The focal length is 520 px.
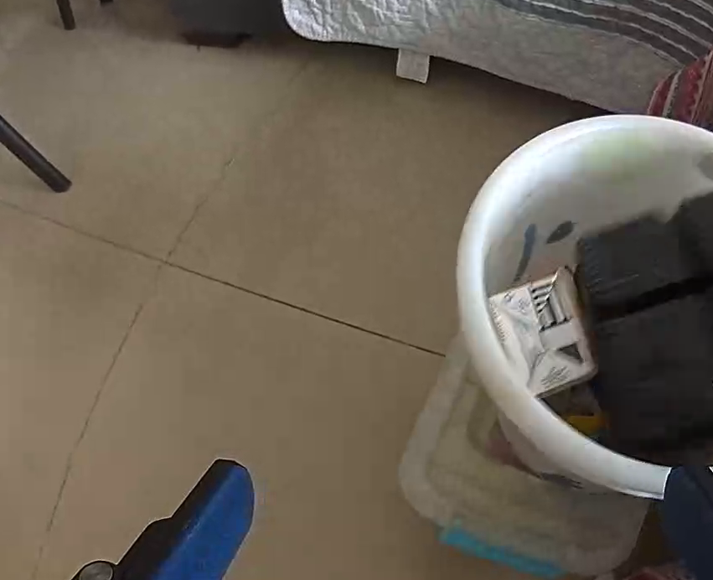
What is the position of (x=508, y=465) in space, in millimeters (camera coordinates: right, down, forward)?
(99, 118, 320)

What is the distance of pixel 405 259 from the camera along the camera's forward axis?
21.25 inches

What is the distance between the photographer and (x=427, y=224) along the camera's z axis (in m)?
0.556

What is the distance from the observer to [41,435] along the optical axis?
490mm

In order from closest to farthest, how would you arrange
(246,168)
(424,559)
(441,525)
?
(441,525), (424,559), (246,168)

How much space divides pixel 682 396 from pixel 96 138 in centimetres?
80.6

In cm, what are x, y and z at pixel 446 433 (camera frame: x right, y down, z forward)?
(5.9, 9.8, 33.6)

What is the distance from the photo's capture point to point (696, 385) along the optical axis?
0.172 meters

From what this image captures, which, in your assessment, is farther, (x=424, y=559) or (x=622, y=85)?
(x=622, y=85)

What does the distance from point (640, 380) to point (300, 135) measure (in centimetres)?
54.5

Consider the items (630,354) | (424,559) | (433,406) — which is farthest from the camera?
(424,559)

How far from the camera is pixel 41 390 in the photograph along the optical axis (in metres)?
0.514

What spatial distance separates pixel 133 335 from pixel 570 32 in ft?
1.901

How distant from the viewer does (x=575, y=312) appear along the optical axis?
0.198 m

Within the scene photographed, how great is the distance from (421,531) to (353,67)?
0.599 meters

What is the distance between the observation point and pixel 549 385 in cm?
19.7

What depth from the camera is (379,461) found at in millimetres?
448

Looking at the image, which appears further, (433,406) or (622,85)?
(622,85)

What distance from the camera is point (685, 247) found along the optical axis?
7.92 inches

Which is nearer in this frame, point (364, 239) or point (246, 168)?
point (364, 239)

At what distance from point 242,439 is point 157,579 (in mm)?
420

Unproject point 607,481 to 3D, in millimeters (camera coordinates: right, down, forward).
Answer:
(85, 67, 155)

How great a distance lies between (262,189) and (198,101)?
22.1 cm
